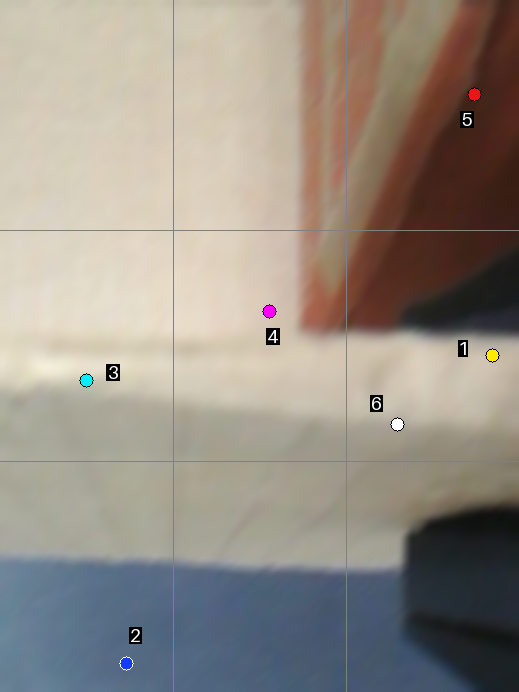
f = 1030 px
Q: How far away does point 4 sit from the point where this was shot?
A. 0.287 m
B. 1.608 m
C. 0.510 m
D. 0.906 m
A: A
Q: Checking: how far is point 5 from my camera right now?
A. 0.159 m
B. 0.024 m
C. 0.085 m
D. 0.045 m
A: A
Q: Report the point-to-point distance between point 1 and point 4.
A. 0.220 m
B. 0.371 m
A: A
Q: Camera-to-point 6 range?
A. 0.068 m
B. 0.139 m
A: A
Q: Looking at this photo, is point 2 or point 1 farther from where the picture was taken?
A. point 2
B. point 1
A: A
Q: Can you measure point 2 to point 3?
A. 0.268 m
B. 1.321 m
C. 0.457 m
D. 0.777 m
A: C
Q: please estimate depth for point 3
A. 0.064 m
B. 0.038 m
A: A
